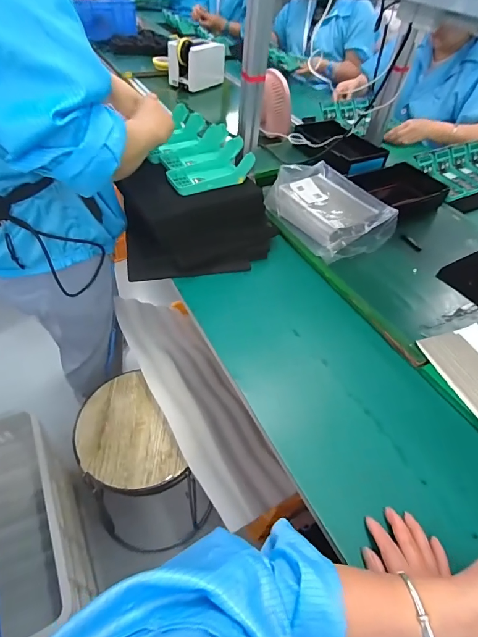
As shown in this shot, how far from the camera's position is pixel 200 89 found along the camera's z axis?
58.11 inches

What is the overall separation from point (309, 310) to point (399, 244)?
0.30 metres

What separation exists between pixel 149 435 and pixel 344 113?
1269mm

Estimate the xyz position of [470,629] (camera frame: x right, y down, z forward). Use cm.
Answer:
(19.8, 26.6, 30.8)

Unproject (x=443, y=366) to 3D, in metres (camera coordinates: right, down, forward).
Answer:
(0.335, 0.080, 0.596)

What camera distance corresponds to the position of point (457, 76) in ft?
4.07

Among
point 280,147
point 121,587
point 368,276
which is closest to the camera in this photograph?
point 121,587

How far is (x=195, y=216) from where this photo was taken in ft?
2.32

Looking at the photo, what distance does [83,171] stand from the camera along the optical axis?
0.46 m

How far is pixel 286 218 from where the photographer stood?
819 millimetres

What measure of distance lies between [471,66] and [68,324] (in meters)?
1.48

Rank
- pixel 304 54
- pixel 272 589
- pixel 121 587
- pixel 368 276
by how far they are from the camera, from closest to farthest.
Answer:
pixel 121 587 < pixel 272 589 < pixel 368 276 < pixel 304 54

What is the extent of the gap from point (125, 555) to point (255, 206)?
108.2 centimetres

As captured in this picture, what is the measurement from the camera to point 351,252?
2.550ft

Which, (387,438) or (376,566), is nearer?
(376,566)

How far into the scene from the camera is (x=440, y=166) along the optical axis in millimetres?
1080

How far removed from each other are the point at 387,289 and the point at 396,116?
1.01m

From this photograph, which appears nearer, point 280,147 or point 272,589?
point 272,589

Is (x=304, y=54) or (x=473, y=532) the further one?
(x=304, y=54)

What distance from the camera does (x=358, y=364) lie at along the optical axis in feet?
1.96

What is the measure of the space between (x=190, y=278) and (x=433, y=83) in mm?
1242

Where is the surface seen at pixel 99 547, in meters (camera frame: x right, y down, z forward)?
(-0.400, 0.656, 1.007)

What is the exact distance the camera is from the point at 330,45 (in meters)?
1.67
